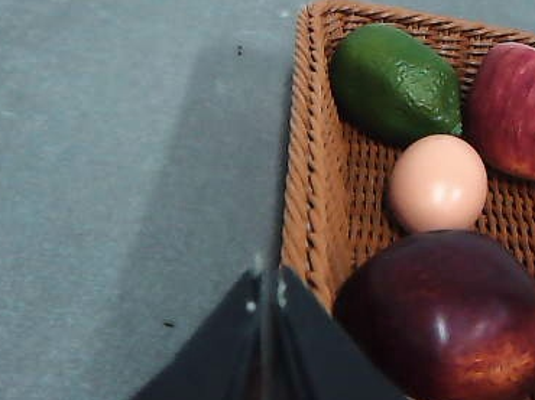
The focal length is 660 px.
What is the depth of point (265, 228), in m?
0.316
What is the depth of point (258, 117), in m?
0.399
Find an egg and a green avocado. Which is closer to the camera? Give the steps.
Egg: pixel (437, 185), depth ≈ 28.8 cm
Green avocado: pixel (395, 88), depth ≈ 35.0 cm
Compare the depths: 28.8 < 35.0
Answer: egg
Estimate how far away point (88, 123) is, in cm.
36.5
